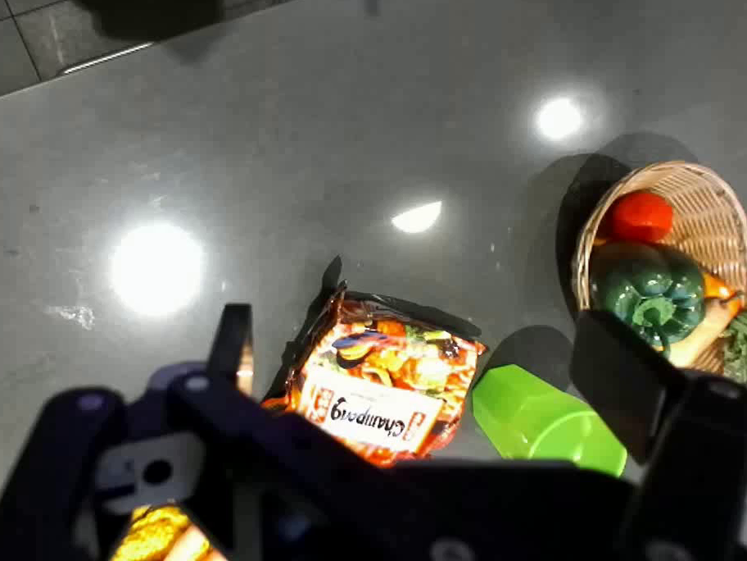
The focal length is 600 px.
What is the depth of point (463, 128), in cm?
49.2
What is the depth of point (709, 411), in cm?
10.8
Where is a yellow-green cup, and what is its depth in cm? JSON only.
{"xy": [539, 424], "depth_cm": 46.3}
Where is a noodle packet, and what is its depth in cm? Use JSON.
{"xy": [375, 375], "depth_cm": 49.2}
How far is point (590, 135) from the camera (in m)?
0.52
